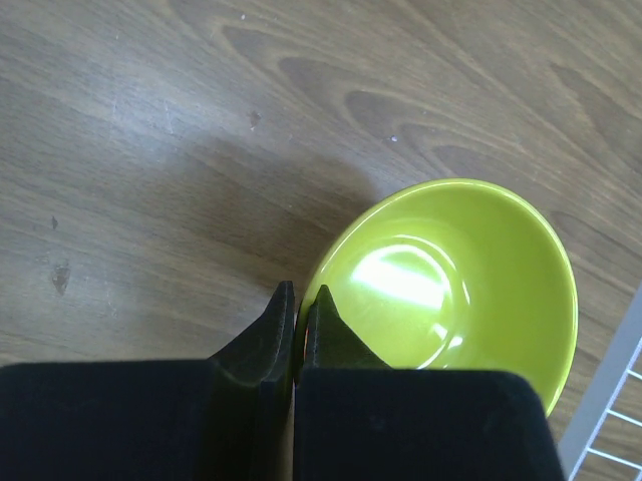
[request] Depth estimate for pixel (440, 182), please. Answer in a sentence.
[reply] The camera is 13.5 cm from pixel (440, 182).
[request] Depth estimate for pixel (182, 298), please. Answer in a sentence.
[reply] The camera is 18.8 cm from pixel (182, 298).
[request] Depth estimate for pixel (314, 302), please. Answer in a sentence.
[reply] The camera is 12.3 cm from pixel (314, 302).
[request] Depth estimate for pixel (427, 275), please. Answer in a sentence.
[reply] The camera is 18.5 cm from pixel (427, 275).
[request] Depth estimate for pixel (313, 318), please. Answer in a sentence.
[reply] The camera is 10.8 cm from pixel (313, 318).
